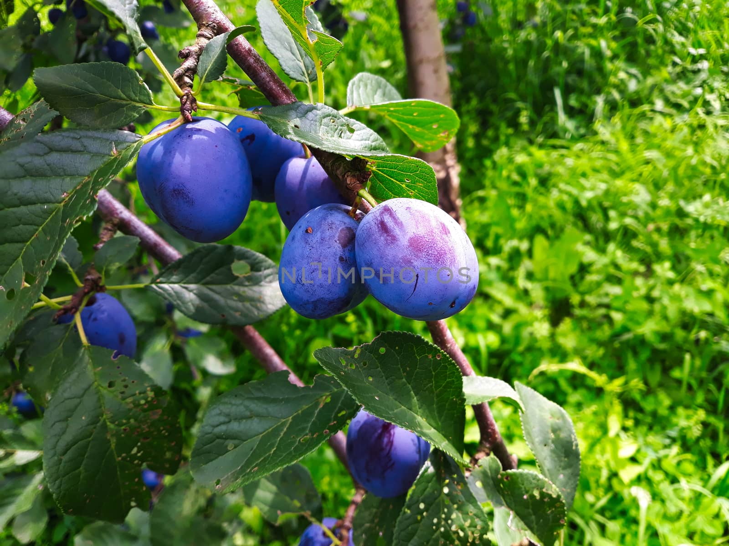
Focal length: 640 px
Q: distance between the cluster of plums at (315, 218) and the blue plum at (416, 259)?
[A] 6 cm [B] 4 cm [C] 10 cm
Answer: [B] 4 cm
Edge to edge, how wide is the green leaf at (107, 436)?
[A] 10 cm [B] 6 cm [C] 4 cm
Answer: [B] 6 cm
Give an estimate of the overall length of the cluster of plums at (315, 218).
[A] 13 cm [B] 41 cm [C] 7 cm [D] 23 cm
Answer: [A] 13 cm
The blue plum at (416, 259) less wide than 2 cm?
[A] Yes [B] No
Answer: [B] No
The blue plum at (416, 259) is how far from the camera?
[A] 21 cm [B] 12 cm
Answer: [A] 21 cm
